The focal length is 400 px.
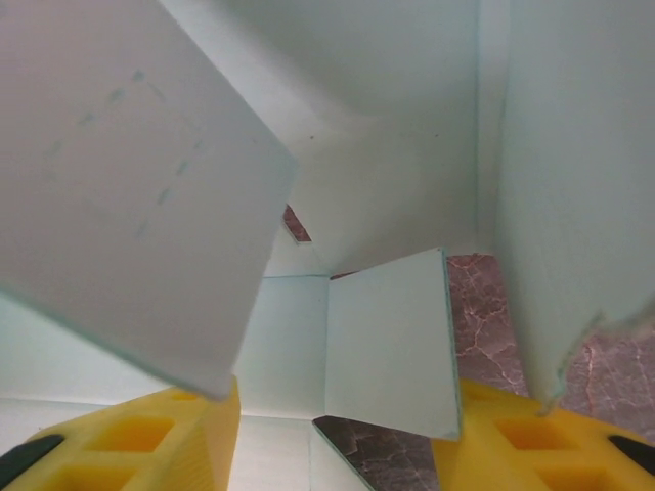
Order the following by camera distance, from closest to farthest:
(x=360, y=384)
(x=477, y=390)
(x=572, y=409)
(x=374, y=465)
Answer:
(x=477, y=390), (x=360, y=384), (x=572, y=409), (x=374, y=465)

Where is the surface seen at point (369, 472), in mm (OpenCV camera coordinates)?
(14, 85, 147)

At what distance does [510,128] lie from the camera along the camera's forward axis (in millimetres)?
81

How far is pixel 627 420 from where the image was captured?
0.12 m

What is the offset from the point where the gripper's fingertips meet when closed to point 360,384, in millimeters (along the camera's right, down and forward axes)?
(7, 2, 11)

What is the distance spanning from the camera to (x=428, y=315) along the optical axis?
8.9 cm

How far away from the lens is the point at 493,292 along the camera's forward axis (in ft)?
0.44

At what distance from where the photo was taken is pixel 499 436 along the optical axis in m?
0.07

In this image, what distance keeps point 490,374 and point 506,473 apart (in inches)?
3.31

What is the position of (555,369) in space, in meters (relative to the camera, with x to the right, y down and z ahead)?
(0.038, 0.022, 0.068)

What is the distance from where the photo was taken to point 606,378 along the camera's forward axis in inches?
4.80

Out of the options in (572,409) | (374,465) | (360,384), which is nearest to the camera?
(360,384)

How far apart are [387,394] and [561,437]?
0.04 metres

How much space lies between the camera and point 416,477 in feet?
0.46

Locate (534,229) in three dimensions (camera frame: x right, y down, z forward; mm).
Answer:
(38, -2, 75)

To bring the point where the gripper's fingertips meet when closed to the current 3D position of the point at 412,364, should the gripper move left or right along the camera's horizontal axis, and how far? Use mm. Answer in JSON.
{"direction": "right", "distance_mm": 18}

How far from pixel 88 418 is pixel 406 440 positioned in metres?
0.11

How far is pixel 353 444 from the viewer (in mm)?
149

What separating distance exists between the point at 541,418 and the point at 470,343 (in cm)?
6.6

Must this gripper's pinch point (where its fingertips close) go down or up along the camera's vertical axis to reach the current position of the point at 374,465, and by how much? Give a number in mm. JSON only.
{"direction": "down", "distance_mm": 48}

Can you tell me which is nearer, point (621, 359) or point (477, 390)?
point (477, 390)

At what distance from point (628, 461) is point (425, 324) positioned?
0.134 ft

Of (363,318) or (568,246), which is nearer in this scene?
(568,246)

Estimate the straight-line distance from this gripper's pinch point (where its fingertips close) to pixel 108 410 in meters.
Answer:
0.05

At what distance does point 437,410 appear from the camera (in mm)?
79

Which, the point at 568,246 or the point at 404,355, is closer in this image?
the point at 568,246

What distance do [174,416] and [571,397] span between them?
0.389ft
